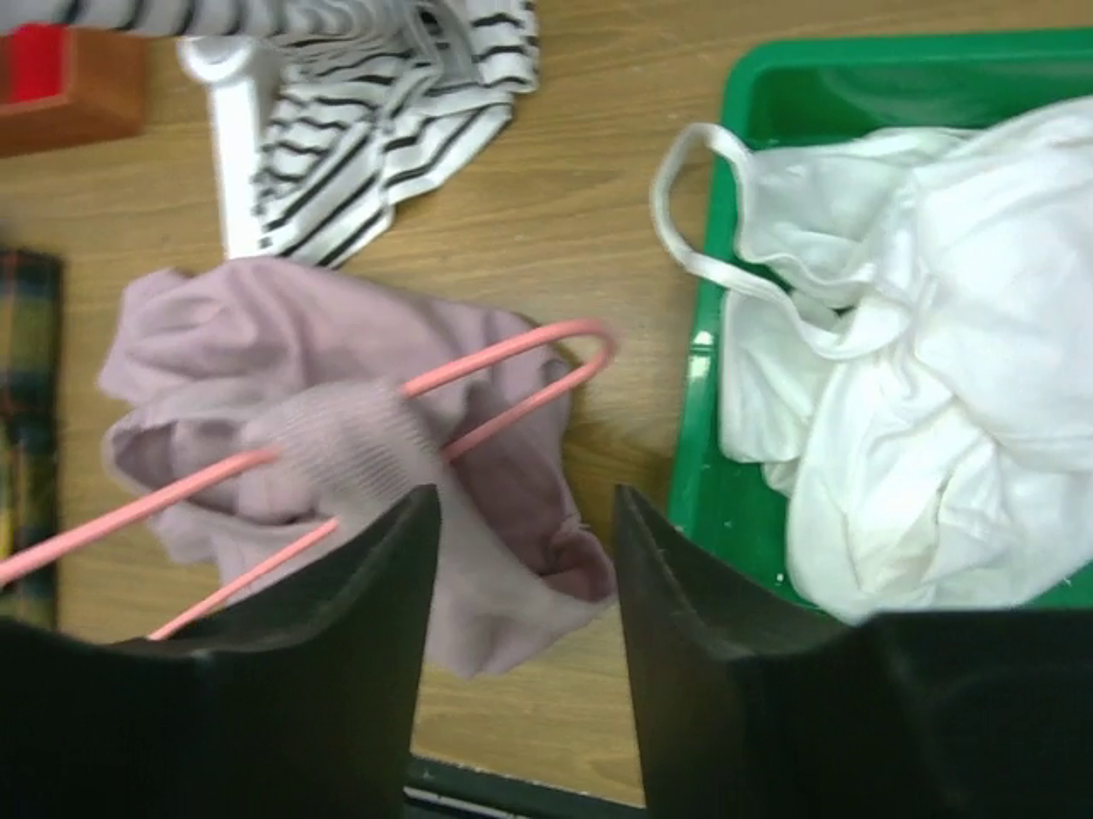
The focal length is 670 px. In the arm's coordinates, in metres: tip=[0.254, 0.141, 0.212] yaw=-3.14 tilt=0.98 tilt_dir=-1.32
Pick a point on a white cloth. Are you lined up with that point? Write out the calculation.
White cloth: pixel (909, 393)
Where the gripper would land if lowered straight down: (675, 473)
Gap right in the image ~ 0.100 m
Gap up in the image ~ 0.033 m
Image right, in the arm's axes = (cos(yaw), sin(yaw)) = (cos(-3.14), sin(-3.14)) = (-1.000, -0.002)
Image up, in the arm's axes = (-sin(yaw), cos(yaw)) = (0.002, -1.000)
Move = gap right * image right + gap up * image up = 0.100 * (-1.000, -0.002) + 0.033 * (0.002, -1.000) = (-0.100, -0.033) m
Goal = tip + move = (0.254, 0.141) + (-0.100, -0.033) = (0.154, 0.108) m
Distance to move = sqrt((-0.100)**2 + (-0.033)**2) = 0.105 m
Lined up (within 0.02 m)? 0.105 >= 0.02, so no
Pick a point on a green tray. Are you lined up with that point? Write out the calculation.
Green tray: pixel (806, 92)
Where the gripper would land if lowered straight down: (675, 473)
Gap right in the image ~ 0.066 m
Gap up in the image ~ 0.157 m
Image right, in the arm's axes = (cos(yaw), sin(yaw)) = (cos(-3.14), sin(-3.14)) = (-1.000, -0.002)
Image up, in the arm's axes = (-sin(yaw), cos(yaw)) = (0.002, -1.000)
Move = gap right * image right + gap up * image up = 0.066 * (-1.000, -0.002) + 0.157 * (0.002, -1.000) = (-0.066, -0.157) m
Goal = tip + move = (0.254, 0.141) + (-0.066, -0.157) = (0.188, -0.016) m
Distance to move = sqrt((-0.066)**2 + (-0.157)**2) = 0.170 m
Lined up (within 0.02 m)? 0.170 >= 0.02, so no
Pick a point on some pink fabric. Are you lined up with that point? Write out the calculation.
Pink fabric: pixel (233, 345)
Where the gripper would land if lowered straight down: (675, 473)
Gap right in the image ~ -0.231 m
Gap up in the image ~ 0.070 m
Image right, in the arm's axes = (cos(yaw), sin(yaw)) = (cos(-3.14), sin(-3.14)) = (-1.000, -0.002)
Image up, in the arm's axes = (-sin(yaw), cos(yaw)) = (0.002, -1.000)
Move = gap right * image right + gap up * image up = -0.231 * (-1.000, -0.002) + 0.070 * (0.002, -1.000) = (0.231, -0.070) m
Goal = tip + move = (0.254, 0.141) + (0.231, -0.070) = (0.485, 0.071) m
Distance to move = sqrt(0.231**2 + (-0.070)**2) = 0.241 m
Lined up (within 0.02 m)? 0.241 >= 0.02, so no
